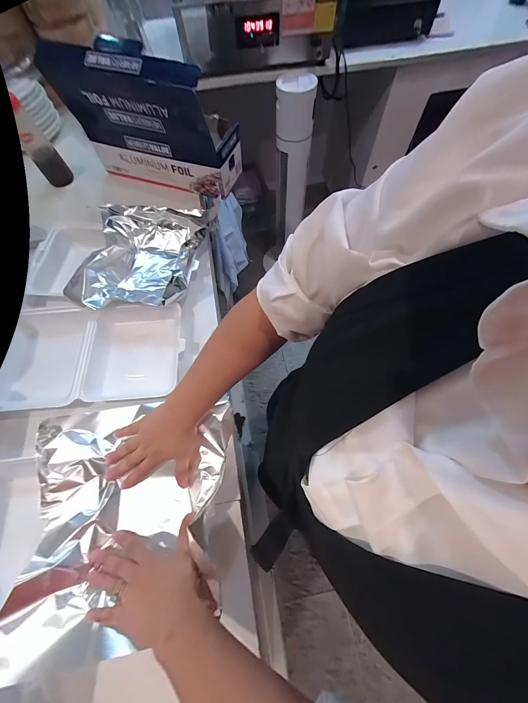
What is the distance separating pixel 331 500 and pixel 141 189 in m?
0.755

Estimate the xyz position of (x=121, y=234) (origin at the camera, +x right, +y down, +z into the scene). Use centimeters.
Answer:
(-29.9, -24.4, 55.2)

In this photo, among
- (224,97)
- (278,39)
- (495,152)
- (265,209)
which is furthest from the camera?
(265,209)

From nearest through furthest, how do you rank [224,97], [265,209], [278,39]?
[278,39], [224,97], [265,209]

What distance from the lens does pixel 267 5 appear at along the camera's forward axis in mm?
734

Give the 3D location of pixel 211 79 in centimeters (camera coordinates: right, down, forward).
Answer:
(-16.9, -87.9, 84.9)

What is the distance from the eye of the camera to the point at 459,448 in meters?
0.132

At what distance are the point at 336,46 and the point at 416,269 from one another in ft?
4.062

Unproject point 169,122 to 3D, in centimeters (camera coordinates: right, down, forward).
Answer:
(-17.8, -43.2, 49.7)

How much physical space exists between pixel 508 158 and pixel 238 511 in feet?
1.467

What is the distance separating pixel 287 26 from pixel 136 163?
0.654 m

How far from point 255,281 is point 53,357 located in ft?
4.059

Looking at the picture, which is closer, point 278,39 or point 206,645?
point 206,645

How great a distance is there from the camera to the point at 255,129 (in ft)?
3.591

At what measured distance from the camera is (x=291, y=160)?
100.2cm

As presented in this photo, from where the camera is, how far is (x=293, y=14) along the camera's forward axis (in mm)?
767

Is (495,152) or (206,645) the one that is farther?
(206,645)

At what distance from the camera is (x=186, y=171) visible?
1.932 feet

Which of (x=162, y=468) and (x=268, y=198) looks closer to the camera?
(x=162, y=468)

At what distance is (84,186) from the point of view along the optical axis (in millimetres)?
637

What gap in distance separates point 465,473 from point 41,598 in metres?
0.458

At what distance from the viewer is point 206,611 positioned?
0.903 feet

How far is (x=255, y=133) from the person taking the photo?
3.676 ft
